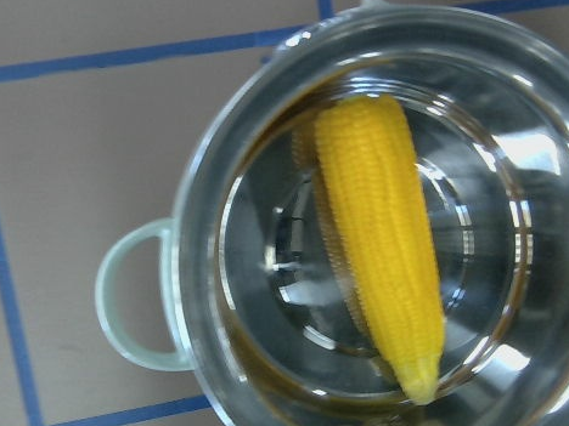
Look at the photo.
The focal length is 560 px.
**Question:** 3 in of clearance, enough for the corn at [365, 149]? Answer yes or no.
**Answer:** yes

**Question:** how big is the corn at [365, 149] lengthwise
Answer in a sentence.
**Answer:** It measures roughly 7 in.

